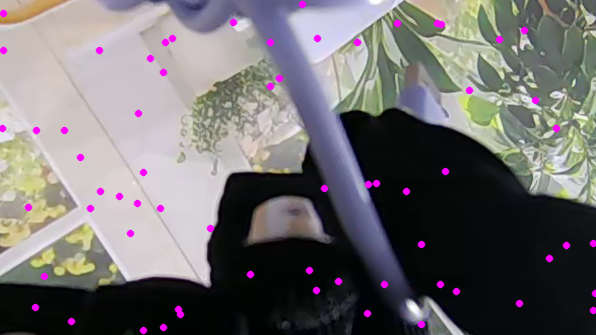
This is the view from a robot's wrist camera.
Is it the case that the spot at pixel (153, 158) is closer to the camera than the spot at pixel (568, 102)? yep
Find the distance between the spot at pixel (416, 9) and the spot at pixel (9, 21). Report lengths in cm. Approximately 35.4 cm.
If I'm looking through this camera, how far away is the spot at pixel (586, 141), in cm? Estimated at 64.8 cm.
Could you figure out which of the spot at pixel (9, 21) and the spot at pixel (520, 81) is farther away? The spot at pixel (520, 81) is the more distant one.
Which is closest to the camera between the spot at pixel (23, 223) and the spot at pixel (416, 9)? The spot at pixel (23, 223) is the nearer one.
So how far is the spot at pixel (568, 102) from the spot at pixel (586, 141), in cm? Around 5.1 cm.
